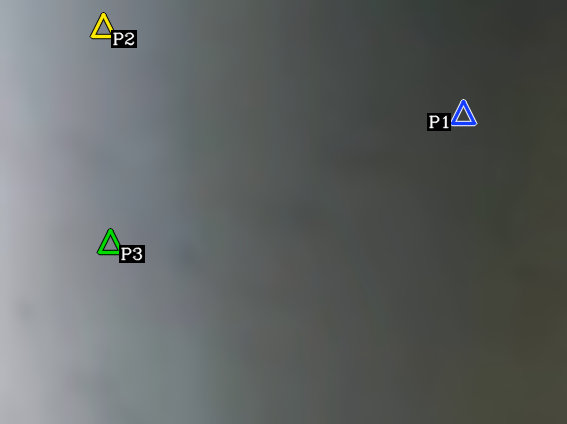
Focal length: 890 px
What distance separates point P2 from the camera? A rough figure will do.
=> Maybe 2 inches.
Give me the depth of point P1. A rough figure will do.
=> Roughly 2 inches.
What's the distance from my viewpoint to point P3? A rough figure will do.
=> About 2 inches.
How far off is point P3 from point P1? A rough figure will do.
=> Roughly 1 inch in a straight line.
